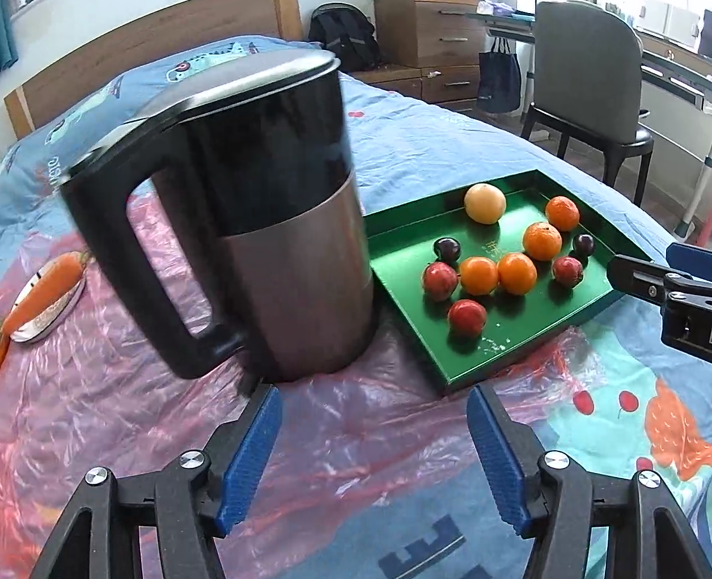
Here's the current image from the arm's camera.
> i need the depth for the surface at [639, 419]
20.6 centimeters.
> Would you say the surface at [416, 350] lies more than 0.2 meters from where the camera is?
Yes.
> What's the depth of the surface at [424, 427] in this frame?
23.6 centimeters.
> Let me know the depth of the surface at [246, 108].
13.9 centimeters.
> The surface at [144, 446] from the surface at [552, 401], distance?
34.8 centimeters.
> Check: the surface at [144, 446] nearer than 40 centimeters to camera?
Yes.
